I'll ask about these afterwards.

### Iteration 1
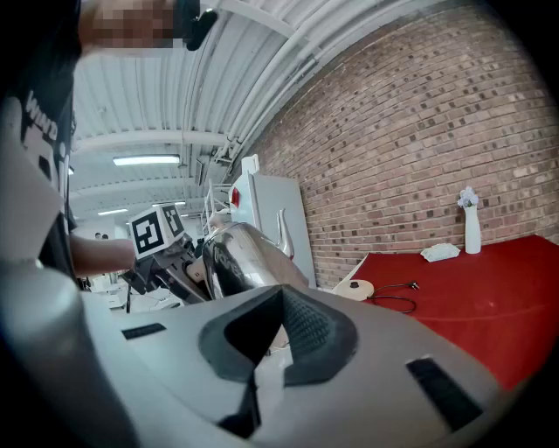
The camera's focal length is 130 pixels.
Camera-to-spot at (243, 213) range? 104 centimetres
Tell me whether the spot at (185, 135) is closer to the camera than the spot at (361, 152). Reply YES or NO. NO
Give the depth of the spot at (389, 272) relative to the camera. 51 centimetres

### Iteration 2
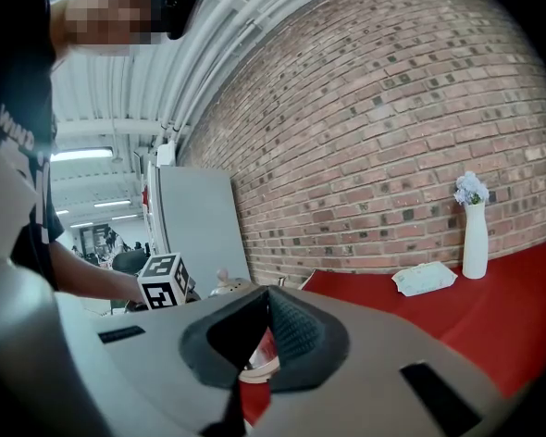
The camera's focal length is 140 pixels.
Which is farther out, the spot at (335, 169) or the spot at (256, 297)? The spot at (335, 169)
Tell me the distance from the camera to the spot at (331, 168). 58 centimetres
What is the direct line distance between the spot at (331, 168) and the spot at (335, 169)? 2 centimetres
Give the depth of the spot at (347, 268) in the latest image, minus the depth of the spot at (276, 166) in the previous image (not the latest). -101 centimetres
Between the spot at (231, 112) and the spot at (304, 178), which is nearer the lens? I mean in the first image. The spot at (304, 178)
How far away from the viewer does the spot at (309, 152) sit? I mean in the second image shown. 64 centimetres
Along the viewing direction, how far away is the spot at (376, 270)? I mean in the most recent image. 51 centimetres
